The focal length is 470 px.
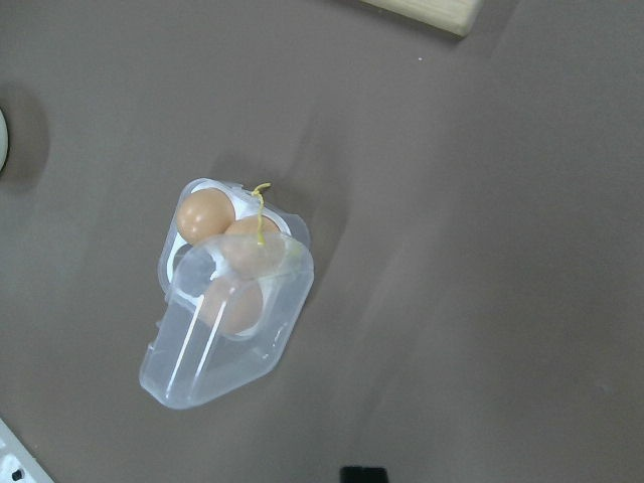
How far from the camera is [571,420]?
0.285 meters

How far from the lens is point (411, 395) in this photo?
1.079ft

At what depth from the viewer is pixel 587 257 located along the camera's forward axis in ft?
0.898

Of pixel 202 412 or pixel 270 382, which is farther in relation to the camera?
pixel 202 412

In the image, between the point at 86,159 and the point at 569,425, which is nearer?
the point at 569,425

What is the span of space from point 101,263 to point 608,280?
42.5 cm

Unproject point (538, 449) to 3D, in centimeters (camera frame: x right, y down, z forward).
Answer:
(13.7, 13.3, 29.5)

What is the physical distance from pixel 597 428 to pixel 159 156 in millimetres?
384

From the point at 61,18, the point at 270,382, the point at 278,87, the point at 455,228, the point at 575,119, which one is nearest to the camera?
the point at 575,119

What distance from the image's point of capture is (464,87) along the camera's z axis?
295 mm

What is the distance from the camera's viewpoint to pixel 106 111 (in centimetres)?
43.3

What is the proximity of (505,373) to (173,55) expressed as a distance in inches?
14.01

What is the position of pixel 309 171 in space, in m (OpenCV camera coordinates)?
(-0.010, -0.051, 0.348)

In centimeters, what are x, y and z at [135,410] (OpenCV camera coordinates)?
(-18.3, 16.5, 45.2)

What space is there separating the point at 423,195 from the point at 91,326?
0.359 metres

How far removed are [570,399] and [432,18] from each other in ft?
0.817

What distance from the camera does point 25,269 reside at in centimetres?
50.7

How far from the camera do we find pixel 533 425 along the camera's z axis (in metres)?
0.295

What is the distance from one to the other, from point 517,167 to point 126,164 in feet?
1.094

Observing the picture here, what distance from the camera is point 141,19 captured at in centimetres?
40.4

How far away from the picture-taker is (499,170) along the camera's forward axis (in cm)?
29.0

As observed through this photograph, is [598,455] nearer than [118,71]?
Yes

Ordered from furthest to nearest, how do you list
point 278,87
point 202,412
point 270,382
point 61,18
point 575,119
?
point 61,18
point 202,412
point 270,382
point 278,87
point 575,119
